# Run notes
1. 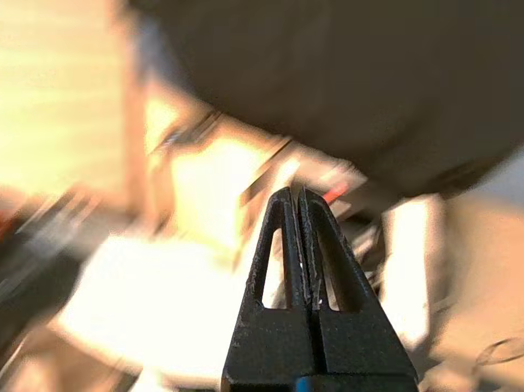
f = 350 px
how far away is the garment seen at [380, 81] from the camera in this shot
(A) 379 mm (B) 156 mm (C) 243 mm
(A) 379 mm
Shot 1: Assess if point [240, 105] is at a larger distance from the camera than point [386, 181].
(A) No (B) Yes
(B) Yes
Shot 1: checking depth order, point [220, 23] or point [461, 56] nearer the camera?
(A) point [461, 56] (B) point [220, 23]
(A) point [461, 56]
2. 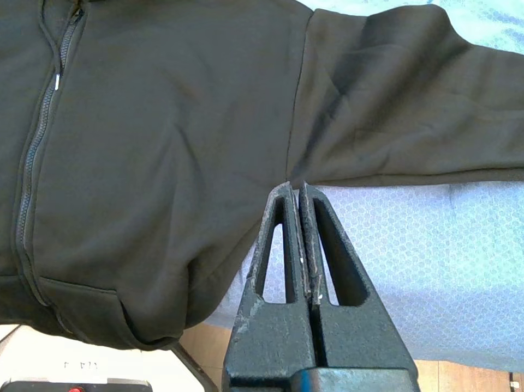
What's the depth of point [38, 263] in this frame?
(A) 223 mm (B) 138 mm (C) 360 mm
(C) 360 mm
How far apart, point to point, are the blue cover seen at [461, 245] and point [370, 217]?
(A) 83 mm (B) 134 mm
(A) 83 mm
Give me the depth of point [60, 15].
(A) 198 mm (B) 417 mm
(B) 417 mm
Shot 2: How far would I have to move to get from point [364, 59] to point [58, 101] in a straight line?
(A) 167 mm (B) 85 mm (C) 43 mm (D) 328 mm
(D) 328 mm
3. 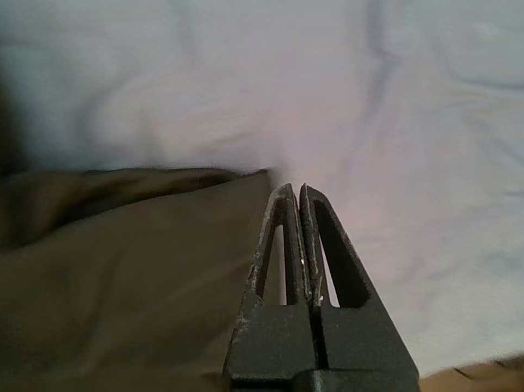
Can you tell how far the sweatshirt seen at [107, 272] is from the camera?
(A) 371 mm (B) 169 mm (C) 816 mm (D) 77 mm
(A) 371 mm
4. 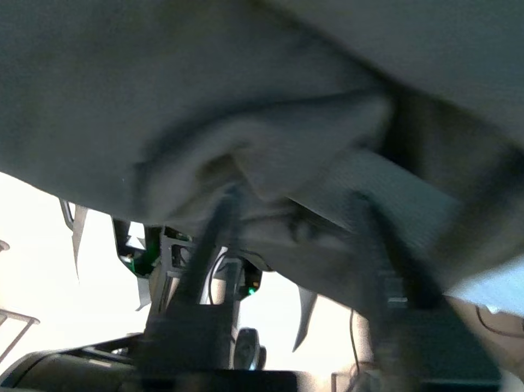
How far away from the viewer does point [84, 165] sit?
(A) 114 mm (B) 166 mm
(B) 166 mm
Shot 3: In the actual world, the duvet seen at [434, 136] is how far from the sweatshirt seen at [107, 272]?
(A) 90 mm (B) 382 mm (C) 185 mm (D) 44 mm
(B) 382 mm
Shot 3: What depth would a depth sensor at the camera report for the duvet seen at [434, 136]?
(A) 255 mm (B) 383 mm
(B) 383 mm
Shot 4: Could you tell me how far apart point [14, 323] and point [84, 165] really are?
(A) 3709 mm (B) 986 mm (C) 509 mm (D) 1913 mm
(D) 1913 mm
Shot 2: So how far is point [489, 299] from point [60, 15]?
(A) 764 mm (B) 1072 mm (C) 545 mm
(C) 545 mm
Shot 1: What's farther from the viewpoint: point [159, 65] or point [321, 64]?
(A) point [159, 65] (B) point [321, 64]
(A) point [159, 65]
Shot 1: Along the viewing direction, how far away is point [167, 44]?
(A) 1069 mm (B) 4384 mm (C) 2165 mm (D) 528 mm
(D) 528 mm
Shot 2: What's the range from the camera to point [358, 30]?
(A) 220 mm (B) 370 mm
(B) 370 mm
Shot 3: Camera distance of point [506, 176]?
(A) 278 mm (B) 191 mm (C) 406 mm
(C) 406 mm
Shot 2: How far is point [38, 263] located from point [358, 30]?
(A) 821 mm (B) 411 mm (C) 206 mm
(B) 411 mm
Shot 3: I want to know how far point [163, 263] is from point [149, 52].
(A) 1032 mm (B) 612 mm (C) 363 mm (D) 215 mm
(D) 215 mm
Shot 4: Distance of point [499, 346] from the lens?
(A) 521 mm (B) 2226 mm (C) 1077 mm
(C) 1077 mm
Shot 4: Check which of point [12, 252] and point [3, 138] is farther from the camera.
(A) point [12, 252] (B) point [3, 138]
(A) point [12, 252]
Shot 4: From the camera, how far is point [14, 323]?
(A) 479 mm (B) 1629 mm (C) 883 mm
(B) 1629 mm
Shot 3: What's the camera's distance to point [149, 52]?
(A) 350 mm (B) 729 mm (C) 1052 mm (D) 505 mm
(A) 350 mm
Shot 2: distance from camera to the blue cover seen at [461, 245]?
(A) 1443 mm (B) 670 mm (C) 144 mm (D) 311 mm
(D) 311 mm
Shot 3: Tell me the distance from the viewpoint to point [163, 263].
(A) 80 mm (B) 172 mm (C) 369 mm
(C) 369 mm
